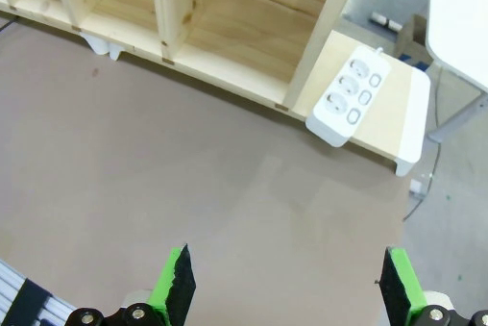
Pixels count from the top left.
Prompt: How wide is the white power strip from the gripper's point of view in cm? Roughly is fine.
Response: Looks like 7 cm.

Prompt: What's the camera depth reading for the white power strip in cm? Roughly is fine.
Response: 51 cm or so.

